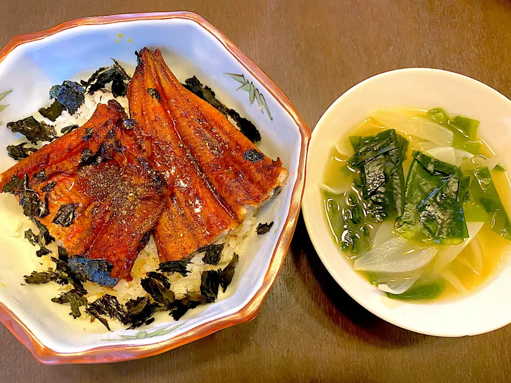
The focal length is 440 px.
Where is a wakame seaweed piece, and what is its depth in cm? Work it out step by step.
Pixel: (433, 202)
Endpoints: (430, 156), (435, 243)
Span in the image = sqrt((435 - 430)^2 + (243 - 156)^2) = 87 px
Physical span: about 5.4 cm
Distance from the camera = focal length * physical span / span in the image = 440 * 5.4 / 87 = 27.3 cm
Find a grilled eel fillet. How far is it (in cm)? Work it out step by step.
Pixel: (196, 161)
Endpoints: (142, 49), (228, 230)
Span in the image = sqrt((228 - 142)^2 + (230 - 49)^2) = 200 px
Physical span: about 11.1 cm
Distance from the camera = focal length * physical span / span in the image = 440 * 11.1 / 200 = 24.4 cm
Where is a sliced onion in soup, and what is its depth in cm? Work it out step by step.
Pixel: (414, 127)
Endpoints: (371, 113), (452, 139)
Span in the image = sqrt((452 - 371)^2 + (139 - 113)^2) = 85 px
Physical span: about 5.5 cm
Distance from the camera = focal length * physical span / span in the image = 440 * 5.5 / 85 = 28.5 cm
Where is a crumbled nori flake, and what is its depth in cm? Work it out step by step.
Pixel: (222, 108)
Endpoints: (187, 78), (260, 139)
Span in the image = sqrt((260 - 187)^2 + (139 - 78)^2) = 95 px
Physical span: about 5.7 cm
Distance from the camera = focal length * physical span / span in the image = 440 * 5.7 / 95 = 26.4 cm
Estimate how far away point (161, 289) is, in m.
0.247
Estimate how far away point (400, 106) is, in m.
0.287
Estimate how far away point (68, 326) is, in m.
0.235
